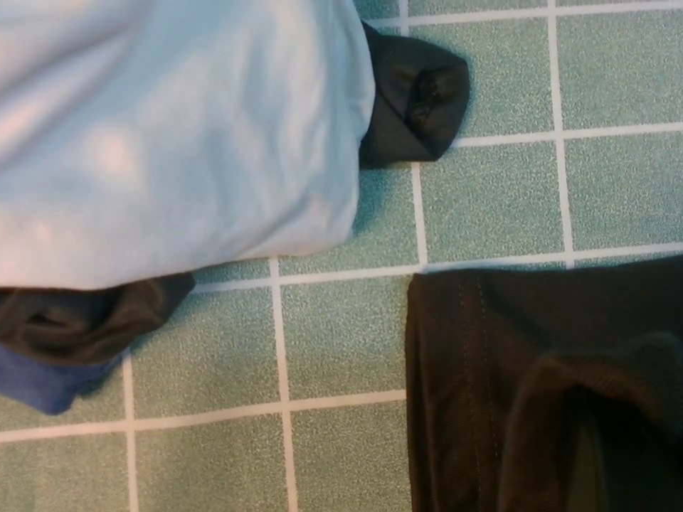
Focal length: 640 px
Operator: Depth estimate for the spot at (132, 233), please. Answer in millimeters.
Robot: 143
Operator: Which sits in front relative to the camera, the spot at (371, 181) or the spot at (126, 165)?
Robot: spot at (126, 165)
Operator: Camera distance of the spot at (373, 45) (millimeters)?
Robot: 191
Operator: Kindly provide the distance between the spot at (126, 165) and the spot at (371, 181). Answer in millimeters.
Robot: 82
